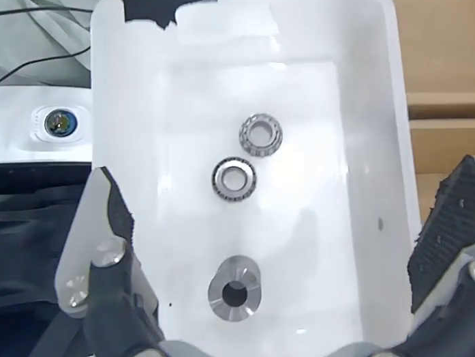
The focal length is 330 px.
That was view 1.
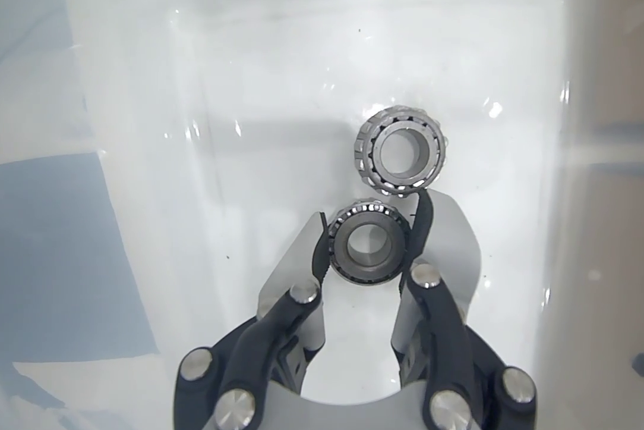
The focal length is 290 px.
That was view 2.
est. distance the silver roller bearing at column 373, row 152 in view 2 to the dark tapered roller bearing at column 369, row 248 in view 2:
4.2 cm
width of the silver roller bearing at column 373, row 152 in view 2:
3.7 cm
